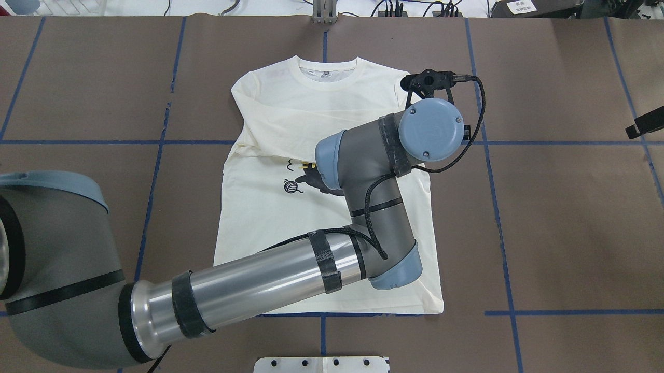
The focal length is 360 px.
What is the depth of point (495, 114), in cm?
93.4
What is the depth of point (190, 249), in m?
0.80
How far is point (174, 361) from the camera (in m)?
0.72
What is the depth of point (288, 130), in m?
0.90
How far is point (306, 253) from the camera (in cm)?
45.2
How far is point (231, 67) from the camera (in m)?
0.98
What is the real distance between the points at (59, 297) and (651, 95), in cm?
131.3
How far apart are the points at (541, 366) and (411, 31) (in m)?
0.88
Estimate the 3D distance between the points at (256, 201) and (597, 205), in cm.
79.8
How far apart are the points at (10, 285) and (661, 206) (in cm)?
119.8
